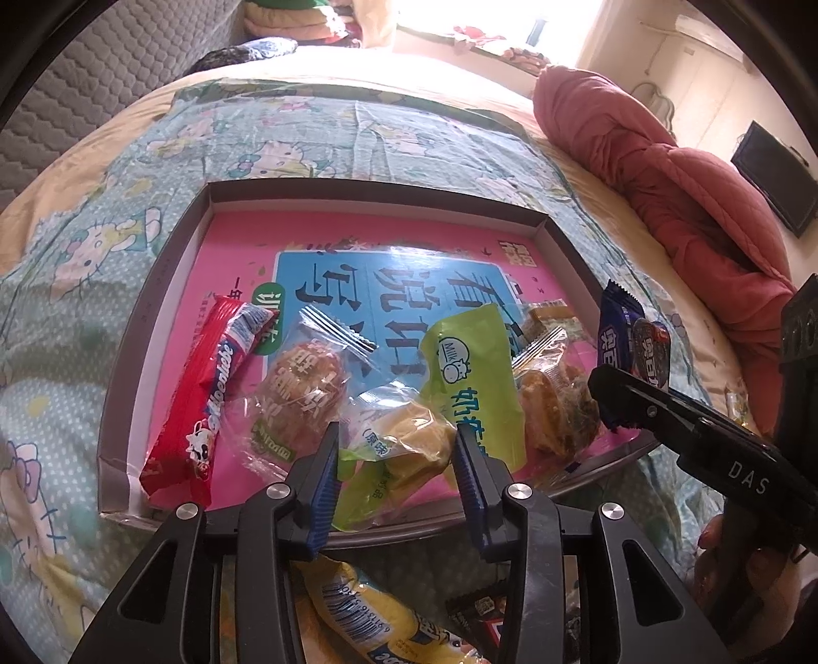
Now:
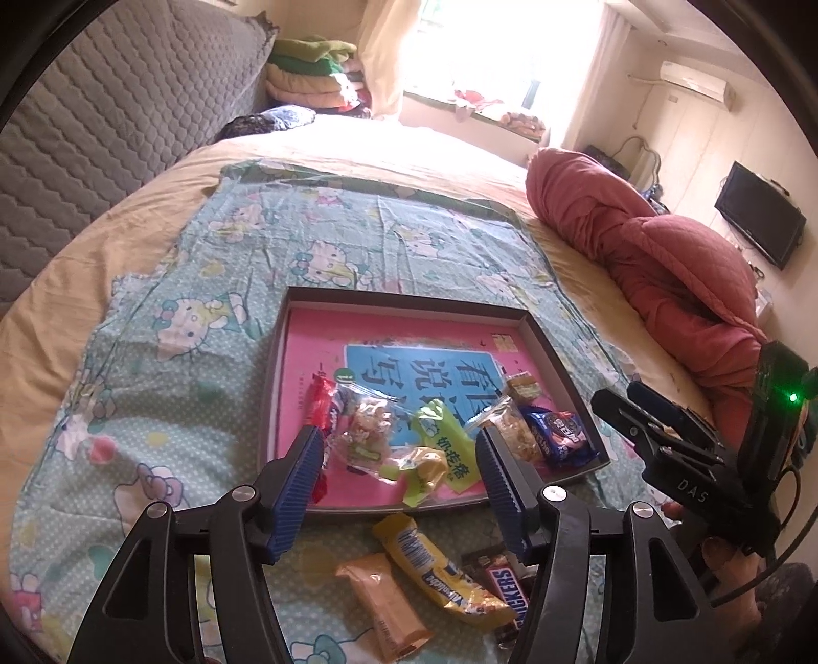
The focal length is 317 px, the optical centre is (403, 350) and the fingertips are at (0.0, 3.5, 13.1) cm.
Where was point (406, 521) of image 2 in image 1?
[332, 567]
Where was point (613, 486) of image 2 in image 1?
[668, 467]
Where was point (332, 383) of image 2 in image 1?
[237, 305]
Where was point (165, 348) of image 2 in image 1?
[58, 286]
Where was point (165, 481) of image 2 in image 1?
[26, 465]
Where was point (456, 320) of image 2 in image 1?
[448, 221]
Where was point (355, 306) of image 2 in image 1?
[300, 202]
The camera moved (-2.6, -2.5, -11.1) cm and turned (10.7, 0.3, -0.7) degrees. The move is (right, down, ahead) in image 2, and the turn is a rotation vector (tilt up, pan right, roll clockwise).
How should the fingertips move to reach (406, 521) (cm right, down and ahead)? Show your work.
Same point in image 1: (332, 567)
Lens distortion: significant, but it mostly cancels in the depth
Without the rotation = (332, 567) rotated by (-10.7, -0.3, 0.7) degrees = (315, 667)
Disparity in y = 667 - 521 = 146 px
Pixels from centre = 667 - 350 = 317 px
Depth = (focal length * move down - pixels from centre * move ahead) / disparity = (317 * (-2.5) - 317 * (-11.1)) / 146 = (-792.5 - (-3518.7)) / 146 = 2726.2 / 146 = 18.7 cm
Right of the camera ~ 0.2 cm
Down from the camera ~ 11.3 cm
Offset = (right, down, depth) - fingertips = (0.2, 11.3, 18.7) - (0.0, 3.5, 13.1) = (0.2, 7.8, 5.6) cm
Is that point where the fingertips would close? no
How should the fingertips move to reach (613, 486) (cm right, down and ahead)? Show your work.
Same point in image 1: (668, 467)
Lens distortion: too large to triangulate
Depth by eye ~ 25.0 cm
Right of the camera ~ 21.6 cm
Down from the camera ~ 14.0 cm
Offset = (right, down, depth) - fingertips = (21.6, 14.0, 25.0) - (0.0, 3.5, 13.1) = (21.6, 10.5, 11.9) cm
Is that point where the fingertips would close? no
